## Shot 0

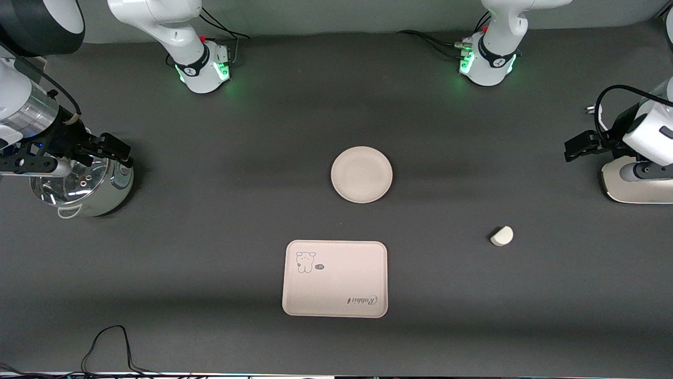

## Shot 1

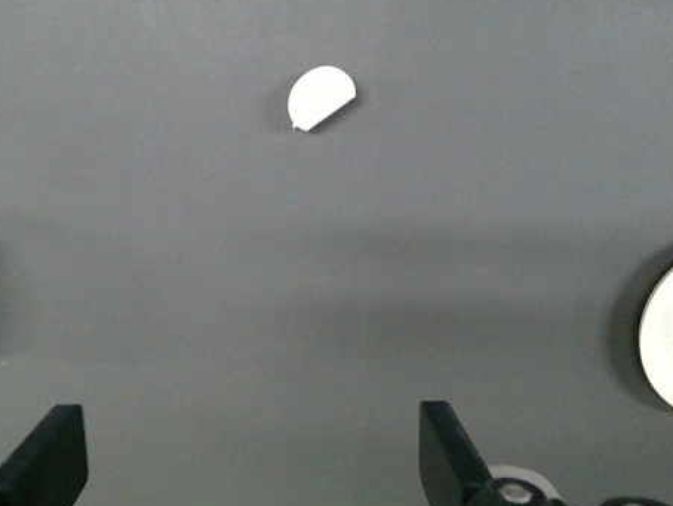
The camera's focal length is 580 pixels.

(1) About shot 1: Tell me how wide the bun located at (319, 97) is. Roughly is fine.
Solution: Close to 4 cm.
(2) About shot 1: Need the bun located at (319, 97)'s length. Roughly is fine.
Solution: Approximately 6 cm.
